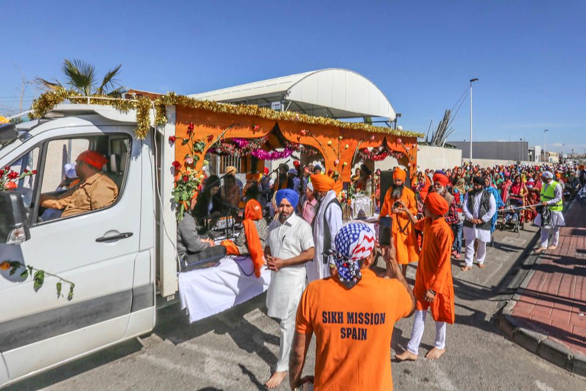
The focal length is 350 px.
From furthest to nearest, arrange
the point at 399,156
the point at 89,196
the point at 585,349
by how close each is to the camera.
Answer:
the point at 399,156 > the point at 585,349 > the point at 89,196

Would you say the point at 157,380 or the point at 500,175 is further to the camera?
the point at 500,175

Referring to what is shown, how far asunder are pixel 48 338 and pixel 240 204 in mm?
5915

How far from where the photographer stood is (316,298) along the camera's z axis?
1923 millimetres

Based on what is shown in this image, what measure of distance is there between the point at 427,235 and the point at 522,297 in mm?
3093

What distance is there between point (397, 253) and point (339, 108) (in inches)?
413

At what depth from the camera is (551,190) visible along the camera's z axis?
8.47m

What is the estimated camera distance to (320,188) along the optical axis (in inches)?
178

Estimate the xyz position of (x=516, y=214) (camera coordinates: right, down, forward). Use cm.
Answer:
(708, 61, 1120)

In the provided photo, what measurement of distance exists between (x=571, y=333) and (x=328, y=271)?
310 centimetres

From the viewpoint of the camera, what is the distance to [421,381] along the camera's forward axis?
356 cm

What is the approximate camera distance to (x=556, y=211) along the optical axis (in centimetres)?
851

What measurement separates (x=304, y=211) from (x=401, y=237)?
5.29 ft

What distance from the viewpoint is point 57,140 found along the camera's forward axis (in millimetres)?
3178

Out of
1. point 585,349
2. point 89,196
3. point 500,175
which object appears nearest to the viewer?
point 89,196

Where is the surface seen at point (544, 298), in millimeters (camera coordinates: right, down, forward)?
(3934, 1616, 5543)

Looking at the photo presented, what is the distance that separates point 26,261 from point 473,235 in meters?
7.38

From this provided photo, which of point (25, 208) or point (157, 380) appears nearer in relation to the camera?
point (25, 208)

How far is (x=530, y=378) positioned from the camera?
12.1 feet

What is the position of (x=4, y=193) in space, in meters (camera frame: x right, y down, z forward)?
(-1.97, -0.01, 2.42)

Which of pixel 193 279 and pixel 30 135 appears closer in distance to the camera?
pixel 30 135

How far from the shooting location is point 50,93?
342 cm

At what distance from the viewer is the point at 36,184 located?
3.08 meters
